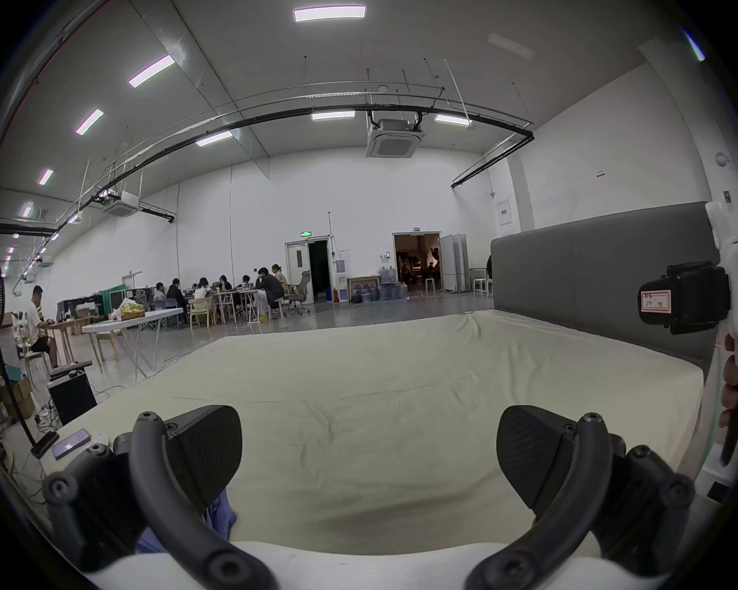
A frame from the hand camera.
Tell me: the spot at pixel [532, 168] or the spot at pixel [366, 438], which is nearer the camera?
spot at pixel [366, 438]
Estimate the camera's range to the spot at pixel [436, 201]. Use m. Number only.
7.32
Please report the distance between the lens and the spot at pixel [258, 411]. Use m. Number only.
0.51
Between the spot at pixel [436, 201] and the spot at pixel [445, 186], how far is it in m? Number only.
0.73
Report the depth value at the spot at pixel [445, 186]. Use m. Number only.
7.30
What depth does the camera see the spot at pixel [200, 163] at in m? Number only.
5.51
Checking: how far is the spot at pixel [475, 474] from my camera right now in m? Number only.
0.27
